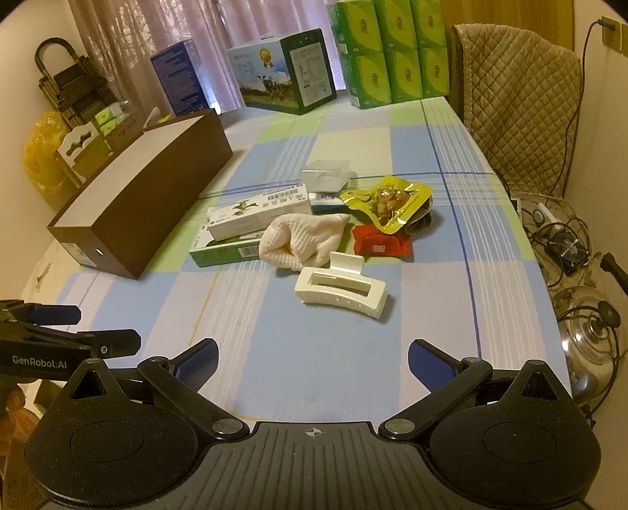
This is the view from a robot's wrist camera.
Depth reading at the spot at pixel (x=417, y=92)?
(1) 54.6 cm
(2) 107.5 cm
1
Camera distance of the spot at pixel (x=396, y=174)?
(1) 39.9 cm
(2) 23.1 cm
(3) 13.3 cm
1
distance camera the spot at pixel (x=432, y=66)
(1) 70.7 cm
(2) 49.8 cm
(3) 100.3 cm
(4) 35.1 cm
2
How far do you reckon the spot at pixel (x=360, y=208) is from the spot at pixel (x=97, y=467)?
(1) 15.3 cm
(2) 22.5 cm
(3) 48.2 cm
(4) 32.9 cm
4
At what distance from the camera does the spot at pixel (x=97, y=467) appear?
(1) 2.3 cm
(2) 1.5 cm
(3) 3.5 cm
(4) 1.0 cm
3
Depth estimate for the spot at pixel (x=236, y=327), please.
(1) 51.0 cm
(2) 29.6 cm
2
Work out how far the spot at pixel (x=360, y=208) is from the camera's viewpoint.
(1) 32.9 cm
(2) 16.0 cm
1
